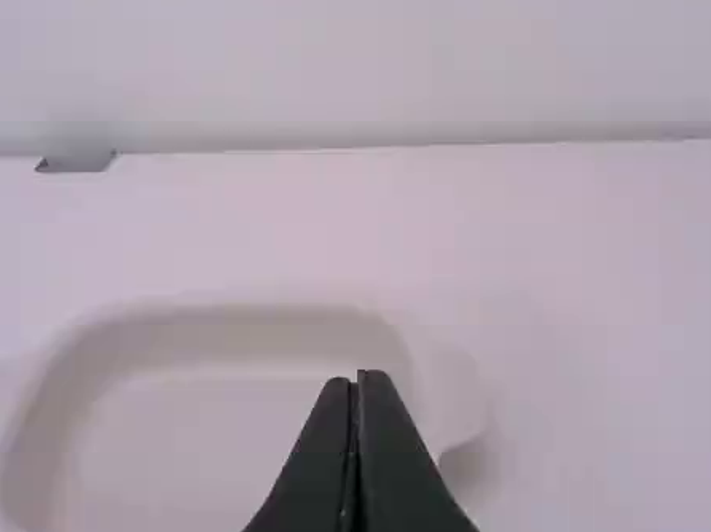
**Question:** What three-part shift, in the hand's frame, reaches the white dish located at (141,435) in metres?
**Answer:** left by 0.109; down by 0.181; forward by 0.155

